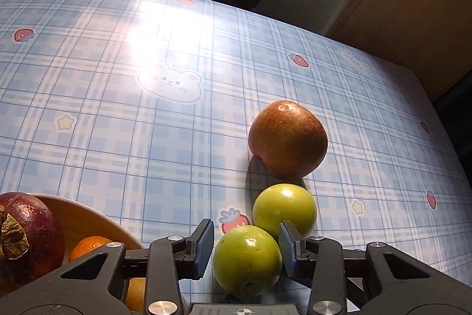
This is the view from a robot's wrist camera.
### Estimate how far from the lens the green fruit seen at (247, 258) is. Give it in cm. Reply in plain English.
I'd say 15.5cm.

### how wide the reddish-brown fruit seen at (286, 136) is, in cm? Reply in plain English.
Maybe 6.3cm.

